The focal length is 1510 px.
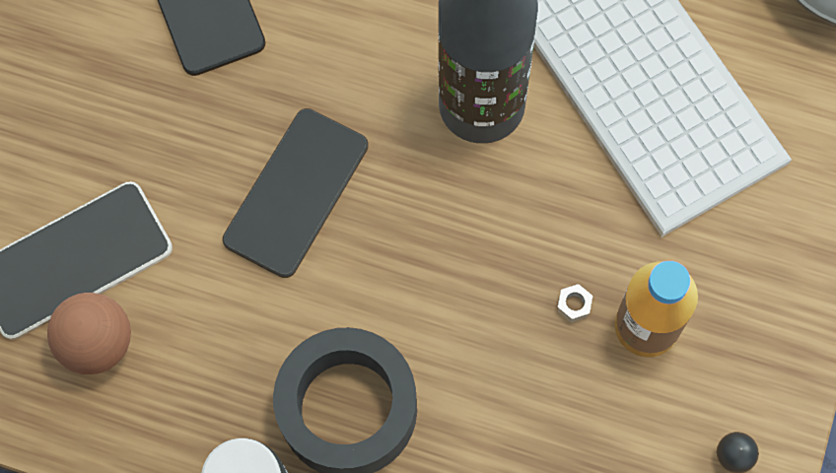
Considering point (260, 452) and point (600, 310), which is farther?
point (600, 310)

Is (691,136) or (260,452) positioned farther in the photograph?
(691,136)

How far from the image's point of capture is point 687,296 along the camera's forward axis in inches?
45.25

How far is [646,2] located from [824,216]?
24.3 centimetres

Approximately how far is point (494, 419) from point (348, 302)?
0.157 metres

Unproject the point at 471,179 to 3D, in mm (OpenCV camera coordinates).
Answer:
(46, -49, 1300)

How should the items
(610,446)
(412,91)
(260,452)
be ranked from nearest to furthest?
(260,452)
(610,446)
(412,91)

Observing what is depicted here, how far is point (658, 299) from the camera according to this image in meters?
1.135

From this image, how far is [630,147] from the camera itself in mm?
1289

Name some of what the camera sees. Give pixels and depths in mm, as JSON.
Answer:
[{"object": "ball", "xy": [737, 452], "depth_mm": 1190}, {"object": "phone", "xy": [295, 192], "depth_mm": 1290}]

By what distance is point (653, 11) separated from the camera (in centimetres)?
133.2

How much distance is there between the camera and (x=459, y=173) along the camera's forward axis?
1.302m

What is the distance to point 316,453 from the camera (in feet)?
3.872

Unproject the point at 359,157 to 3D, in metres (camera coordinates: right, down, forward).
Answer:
(-0.050, -0.068, 1.300)

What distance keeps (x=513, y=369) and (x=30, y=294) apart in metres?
0.409

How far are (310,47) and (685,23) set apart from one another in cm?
33.2

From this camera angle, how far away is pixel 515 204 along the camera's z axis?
129.3 centimetres

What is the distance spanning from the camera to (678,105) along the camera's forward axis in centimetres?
130.0
